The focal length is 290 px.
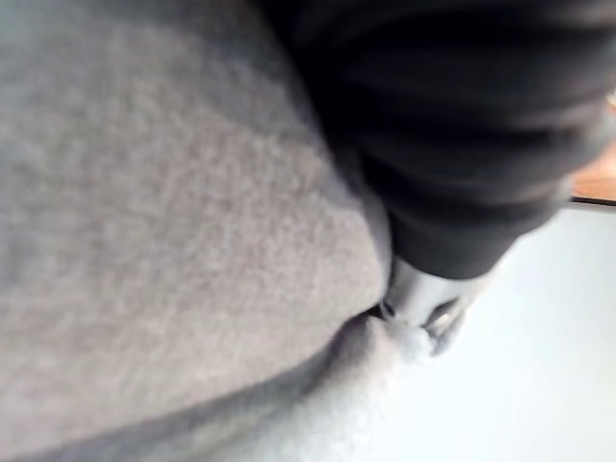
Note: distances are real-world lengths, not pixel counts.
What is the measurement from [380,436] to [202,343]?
0.189 feet

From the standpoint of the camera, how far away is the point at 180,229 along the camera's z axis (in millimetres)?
52

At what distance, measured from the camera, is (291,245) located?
0.064m

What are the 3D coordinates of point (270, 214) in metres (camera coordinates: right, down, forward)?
(-0.009, -0.005, 0.059)

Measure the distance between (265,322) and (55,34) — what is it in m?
0.060

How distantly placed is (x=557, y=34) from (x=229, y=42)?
4.9 cm

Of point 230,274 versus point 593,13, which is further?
point 230,274

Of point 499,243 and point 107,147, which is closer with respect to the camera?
point 107,147

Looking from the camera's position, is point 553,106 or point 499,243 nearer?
point 553,106

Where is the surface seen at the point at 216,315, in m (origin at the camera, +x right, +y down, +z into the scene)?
(-0.021, 0.016, 0.060)

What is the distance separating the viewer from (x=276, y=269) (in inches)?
2.52

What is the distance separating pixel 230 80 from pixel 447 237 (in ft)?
0.178

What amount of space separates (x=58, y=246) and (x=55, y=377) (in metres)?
0.021

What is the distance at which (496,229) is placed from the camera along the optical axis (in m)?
0.063

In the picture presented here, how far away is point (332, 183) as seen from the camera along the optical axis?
0.065m

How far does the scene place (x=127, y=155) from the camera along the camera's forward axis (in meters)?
0.045

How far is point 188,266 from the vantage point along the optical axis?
5.4 centimetres

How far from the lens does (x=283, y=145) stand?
2.24 inches

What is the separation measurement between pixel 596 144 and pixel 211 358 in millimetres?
86

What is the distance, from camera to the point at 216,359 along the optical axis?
64mm

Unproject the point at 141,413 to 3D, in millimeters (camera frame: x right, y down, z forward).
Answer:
(-35, 34, 58)
